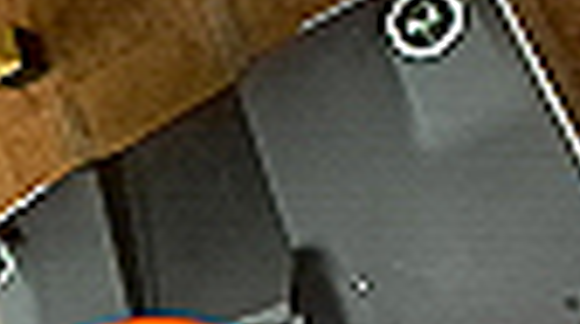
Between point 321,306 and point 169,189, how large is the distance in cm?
21.2

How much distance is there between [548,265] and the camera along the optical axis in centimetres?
46.6

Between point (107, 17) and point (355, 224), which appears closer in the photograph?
point (355, 224)

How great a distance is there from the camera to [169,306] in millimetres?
609

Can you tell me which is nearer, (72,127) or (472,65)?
(472,65)

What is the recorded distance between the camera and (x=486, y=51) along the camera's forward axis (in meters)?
0.491

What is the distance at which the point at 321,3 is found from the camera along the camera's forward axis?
0.840 meters

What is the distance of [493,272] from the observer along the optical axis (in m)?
0.478

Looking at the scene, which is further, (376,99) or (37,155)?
(37,155)

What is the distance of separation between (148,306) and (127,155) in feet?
0.544

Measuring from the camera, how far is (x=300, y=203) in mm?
536

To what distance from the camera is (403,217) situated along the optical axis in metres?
0.502

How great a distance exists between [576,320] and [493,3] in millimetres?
240

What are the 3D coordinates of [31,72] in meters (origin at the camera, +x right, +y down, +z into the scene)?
(-0.445, -0.155, 1.048)

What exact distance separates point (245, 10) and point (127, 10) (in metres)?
0.207

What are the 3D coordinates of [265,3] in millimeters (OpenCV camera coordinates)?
(-35, -218, 873)

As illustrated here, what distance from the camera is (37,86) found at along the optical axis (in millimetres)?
1044

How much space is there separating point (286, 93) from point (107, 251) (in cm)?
24.5

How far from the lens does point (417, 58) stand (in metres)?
0.511

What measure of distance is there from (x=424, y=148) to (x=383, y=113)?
0.044m

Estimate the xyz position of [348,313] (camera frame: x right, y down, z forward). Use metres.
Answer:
(0.047, 0.124, 0.507)
